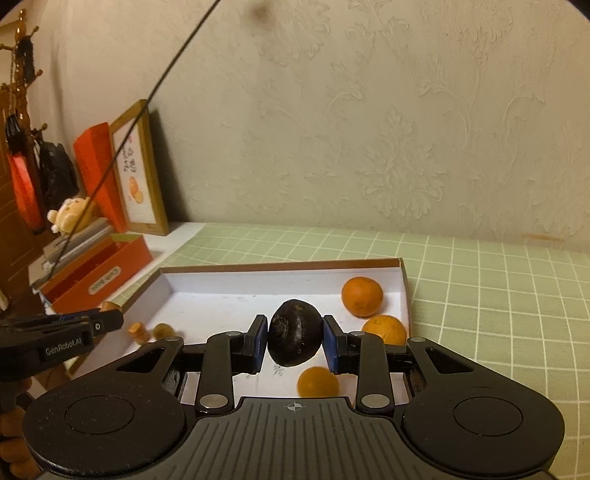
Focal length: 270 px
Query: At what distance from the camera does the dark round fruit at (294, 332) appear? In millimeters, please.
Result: The camera is 125 millimeters from the dark round fruit at (294, 332).
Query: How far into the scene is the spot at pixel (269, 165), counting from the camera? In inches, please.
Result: Roughly 19.1 inches.
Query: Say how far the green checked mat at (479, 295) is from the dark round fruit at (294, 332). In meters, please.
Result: Approximately 0.237 meters.
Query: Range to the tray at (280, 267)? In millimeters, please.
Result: The camera is 315 millimeters from the tray at (280, 267).
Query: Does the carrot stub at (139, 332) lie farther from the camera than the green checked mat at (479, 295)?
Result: yes
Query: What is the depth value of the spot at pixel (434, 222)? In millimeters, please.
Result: Looks like 384 millimeters.
